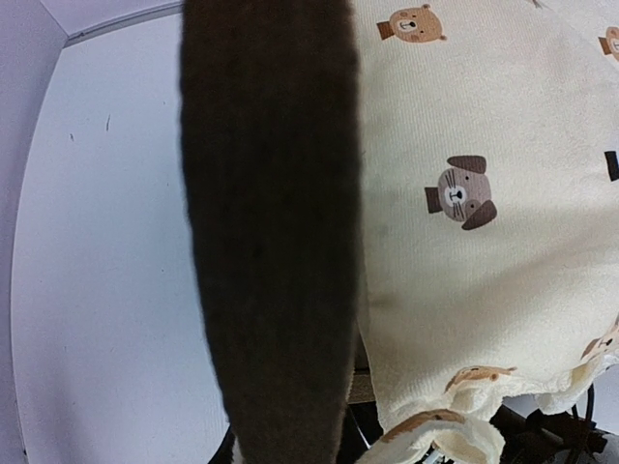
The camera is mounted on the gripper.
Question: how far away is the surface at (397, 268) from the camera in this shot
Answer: 11.6 cm

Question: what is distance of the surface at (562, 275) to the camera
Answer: 9.2 cm

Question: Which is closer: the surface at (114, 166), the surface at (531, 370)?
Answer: the surface at (531, 370)

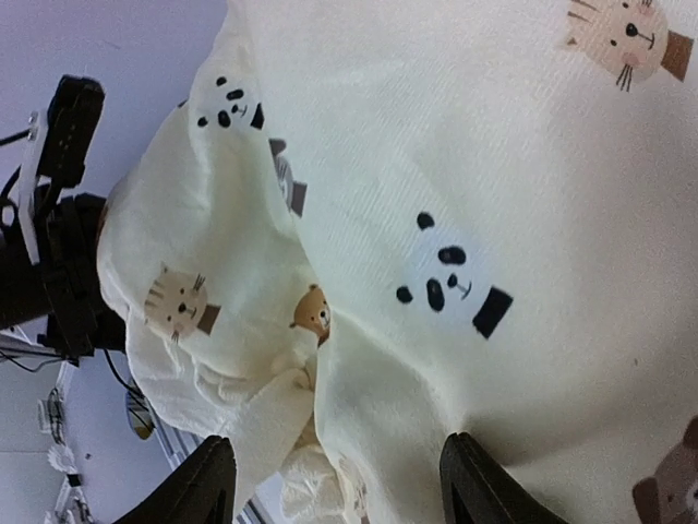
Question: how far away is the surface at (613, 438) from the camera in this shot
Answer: 6.1 cm

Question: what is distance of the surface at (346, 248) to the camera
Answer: 10.8 cm

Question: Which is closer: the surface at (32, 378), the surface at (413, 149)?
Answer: the surface at (413, 149)

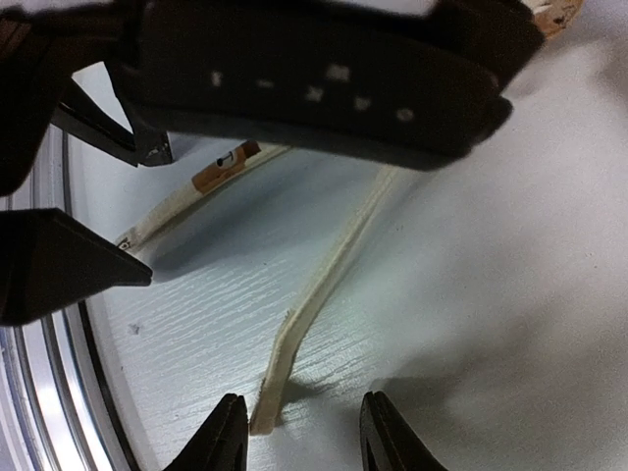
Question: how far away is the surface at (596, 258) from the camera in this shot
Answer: 8.8 cm

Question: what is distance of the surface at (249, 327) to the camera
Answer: 11.1 cm

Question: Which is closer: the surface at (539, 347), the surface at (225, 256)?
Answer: the surface at (539, 347)

